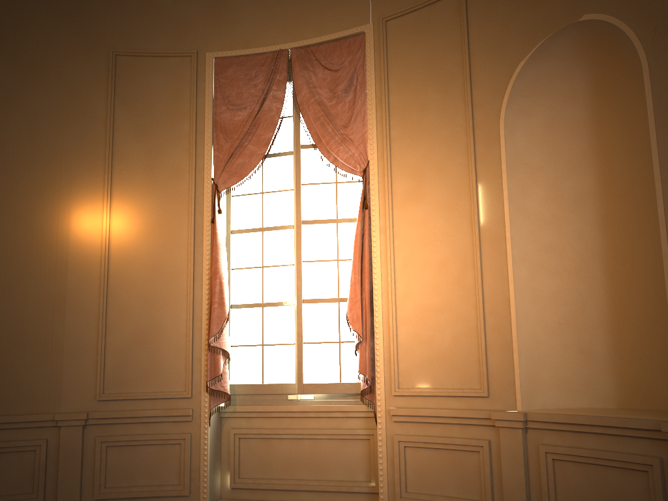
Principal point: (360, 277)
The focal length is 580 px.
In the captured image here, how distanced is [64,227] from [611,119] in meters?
3.99

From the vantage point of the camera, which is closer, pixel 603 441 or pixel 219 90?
pixel 603 441

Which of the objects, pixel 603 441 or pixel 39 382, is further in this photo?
pixel 39 382

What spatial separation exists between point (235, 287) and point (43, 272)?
56.2 inches

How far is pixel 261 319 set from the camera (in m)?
4.64

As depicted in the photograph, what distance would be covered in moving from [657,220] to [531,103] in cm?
112

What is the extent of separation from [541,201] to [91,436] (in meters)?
3.63

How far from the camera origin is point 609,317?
355 centimetres

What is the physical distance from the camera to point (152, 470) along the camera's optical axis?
4.31m

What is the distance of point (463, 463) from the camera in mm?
3670

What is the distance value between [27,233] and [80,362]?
3.47 ft

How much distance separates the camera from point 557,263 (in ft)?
12.1

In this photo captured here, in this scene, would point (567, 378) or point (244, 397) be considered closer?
point (567, 378)

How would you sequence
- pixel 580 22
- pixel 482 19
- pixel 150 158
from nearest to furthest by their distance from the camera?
pixel 580 22
pixel 482 19
pixel 150 158

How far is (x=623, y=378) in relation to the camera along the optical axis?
11.4 ft

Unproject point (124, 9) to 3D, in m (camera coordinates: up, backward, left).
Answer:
(2.22, -4.81, 1.96)

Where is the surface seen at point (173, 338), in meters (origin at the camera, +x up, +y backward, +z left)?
(-0.47, -4.45, 1.44)

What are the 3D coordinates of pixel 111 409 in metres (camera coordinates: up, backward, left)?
(-1.00, -4.34, 1.87)

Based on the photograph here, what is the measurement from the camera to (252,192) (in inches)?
190

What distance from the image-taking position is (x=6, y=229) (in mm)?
4333

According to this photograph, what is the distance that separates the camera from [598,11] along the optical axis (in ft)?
10.7

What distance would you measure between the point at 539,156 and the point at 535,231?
0.51 m

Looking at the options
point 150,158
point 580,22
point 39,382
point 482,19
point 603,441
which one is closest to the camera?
point 603,441
